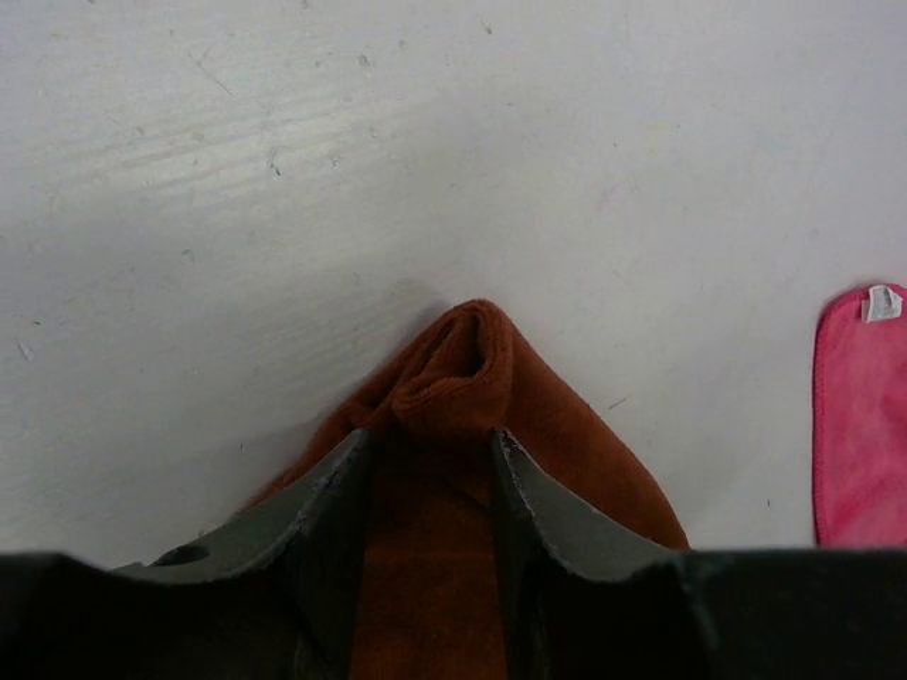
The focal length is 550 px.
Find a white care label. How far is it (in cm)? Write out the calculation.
Pixel: (883, 305)
Endpoints: (882, 285), (882, 320)
Span in the image = 320 − 285 = 35 px
Physical span ≈ 2.0 cm
Distance = focal length × physical span / span in the image = 550 × 2.0 / 35 = 31.4 cm
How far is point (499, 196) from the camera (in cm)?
18.5
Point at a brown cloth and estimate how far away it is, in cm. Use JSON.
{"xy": [471, 378], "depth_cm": 15.9}
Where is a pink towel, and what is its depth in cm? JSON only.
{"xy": [860, 357], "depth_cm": 32.0}
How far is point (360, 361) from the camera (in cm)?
17.0
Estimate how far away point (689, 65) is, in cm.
21.9
